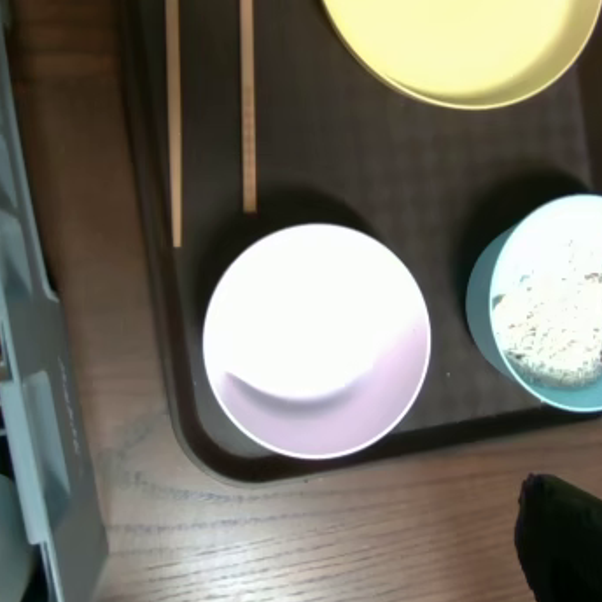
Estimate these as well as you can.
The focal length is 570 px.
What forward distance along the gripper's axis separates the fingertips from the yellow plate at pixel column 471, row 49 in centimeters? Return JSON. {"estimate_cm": 31.5}
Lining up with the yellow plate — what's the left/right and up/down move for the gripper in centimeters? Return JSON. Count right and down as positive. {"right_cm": 14.5, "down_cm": -6.4}
